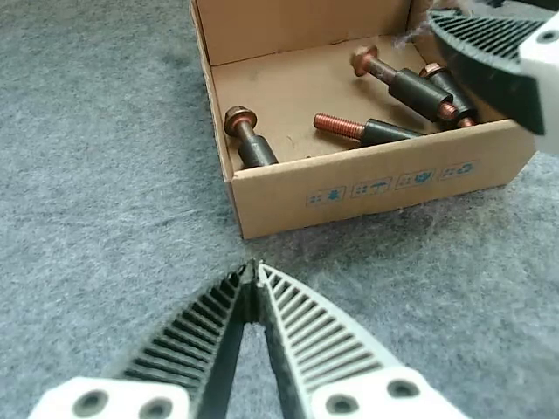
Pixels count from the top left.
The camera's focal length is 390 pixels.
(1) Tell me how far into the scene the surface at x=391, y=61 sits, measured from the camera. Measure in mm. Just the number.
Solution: 276
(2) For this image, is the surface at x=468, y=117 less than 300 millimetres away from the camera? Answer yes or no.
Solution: Yes.
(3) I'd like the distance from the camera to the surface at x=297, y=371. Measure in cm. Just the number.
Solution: 8.2
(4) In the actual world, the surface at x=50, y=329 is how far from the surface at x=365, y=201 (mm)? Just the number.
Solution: 165
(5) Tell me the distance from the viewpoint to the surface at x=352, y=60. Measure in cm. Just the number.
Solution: 26.3
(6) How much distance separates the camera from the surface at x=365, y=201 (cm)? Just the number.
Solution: 20.0
